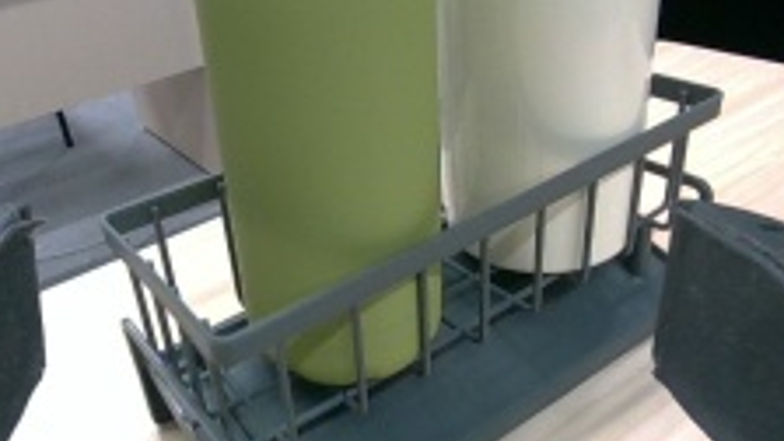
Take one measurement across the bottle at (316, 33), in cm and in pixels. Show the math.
Physical size ≈ 6.4 cm
Edge pixels: (203, 42), (433, 25)
Size in pixels = √((433 − 203)² + (42 − 25)²) = 231 px
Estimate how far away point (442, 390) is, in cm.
29.0
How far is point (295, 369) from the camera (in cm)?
25.5
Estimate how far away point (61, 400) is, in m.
0.34
